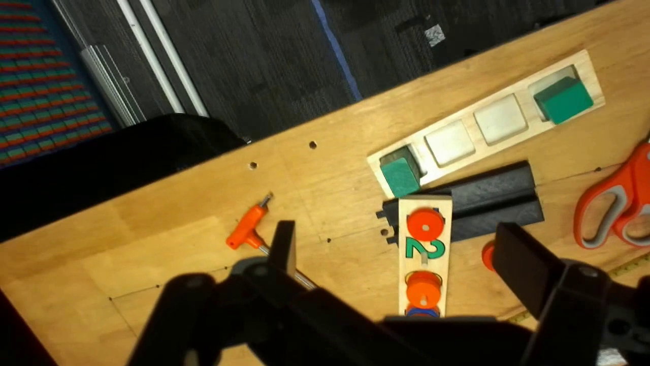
In reality, the tray near column 449, row 143 is 5.3cm wide.
The camera depth at the tray near column 449, row 143 is 38.0cm.
